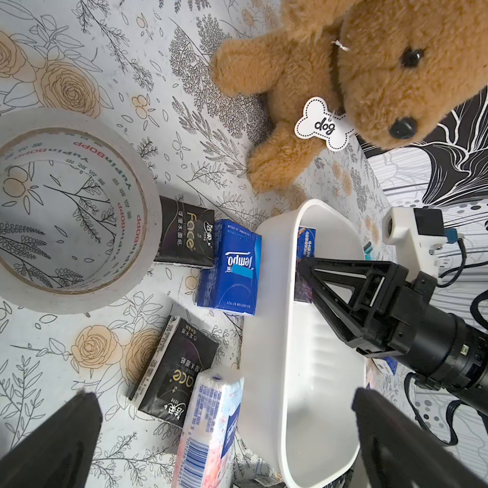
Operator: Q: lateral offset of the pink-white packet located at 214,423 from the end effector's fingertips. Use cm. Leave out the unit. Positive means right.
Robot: -0.4
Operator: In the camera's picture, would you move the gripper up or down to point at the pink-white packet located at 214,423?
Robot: down
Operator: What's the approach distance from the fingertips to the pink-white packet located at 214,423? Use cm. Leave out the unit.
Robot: 5.6
